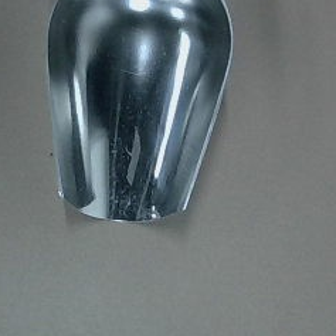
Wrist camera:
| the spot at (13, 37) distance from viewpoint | 0.37 m |
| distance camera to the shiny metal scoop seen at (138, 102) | 0.34 m |
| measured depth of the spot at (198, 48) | 0.34 m |
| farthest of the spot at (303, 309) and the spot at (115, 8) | The spot at (303, 309) |
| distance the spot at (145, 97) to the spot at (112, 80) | 0.02 m |
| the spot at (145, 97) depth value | 0.34 m |
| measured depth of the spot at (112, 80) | 0.34 m |
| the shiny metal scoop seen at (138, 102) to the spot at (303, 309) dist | 0.16 m |
